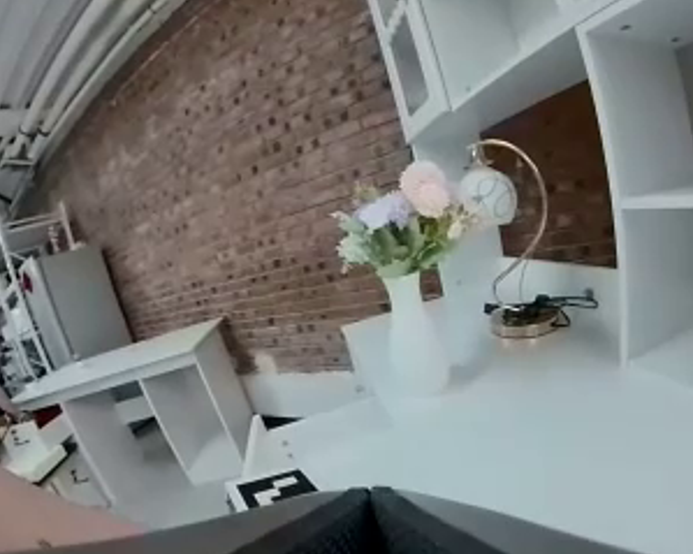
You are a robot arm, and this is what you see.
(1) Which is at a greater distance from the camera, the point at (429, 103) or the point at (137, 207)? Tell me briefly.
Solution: Farther: the point at (137, 207)
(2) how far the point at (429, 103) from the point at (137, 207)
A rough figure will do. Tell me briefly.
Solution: About 2.1 metres apart.
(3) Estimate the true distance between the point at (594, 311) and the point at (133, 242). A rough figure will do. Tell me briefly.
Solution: ~2.7 metres
